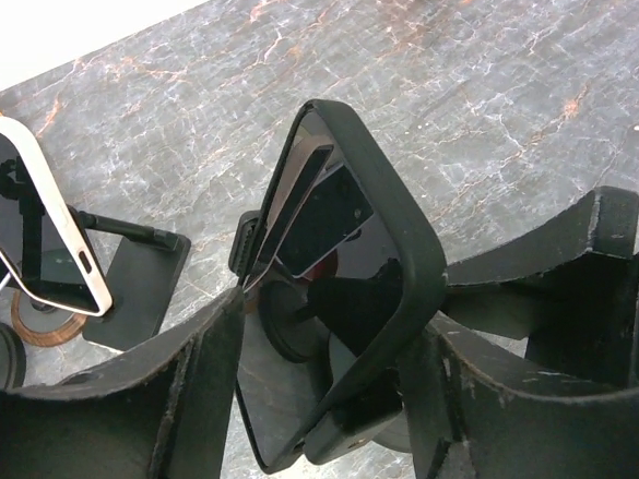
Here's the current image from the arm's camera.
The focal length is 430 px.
Q1. Is the black case at column 344, row 254 more distant from the camera than 8.4 inches?
A1. no

Q2. Is the spot at pixel column 271, row 227 more distant from the camera than 3.4 inches?
A2. yes

Q3. Is the spot at pixel column 14, row 1 more distant from the camera than 40 inches?
A3. no

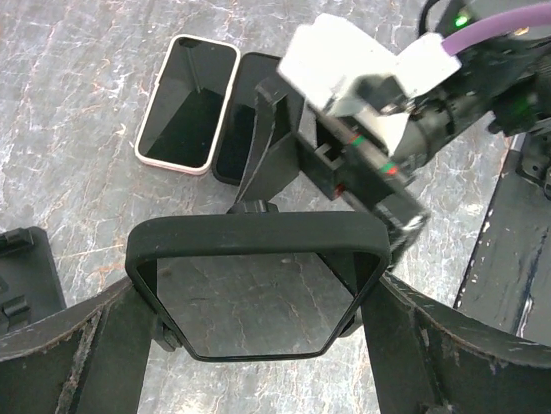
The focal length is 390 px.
Q4. Is the flat black folding stand at column 31, row 267 more distant from the camera than 30 inches?
A4. no

Q5. Is the spot at pixel column 252, row 173 more distant from the camera than 4.8 inches?
A5. yes

Q6. Is the spot at pixel column 115, row 157 more distant from the camera than 7.2 inches?
A6. yes

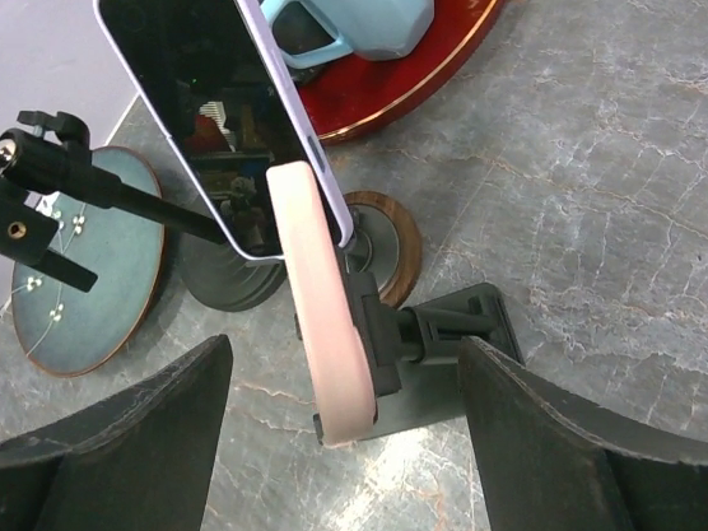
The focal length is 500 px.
Q7. Is the spot at pixel column 450, row 517 more distant from the camera than 30 inches?
A7. no

Q8. Is the spot at pixel column 581, row 371 more distant from the camera than 30 inches?
A8. no

Q9. Is the spot at pixel column 217, row 240 more distant from the camera than 30 inches?
A9. no

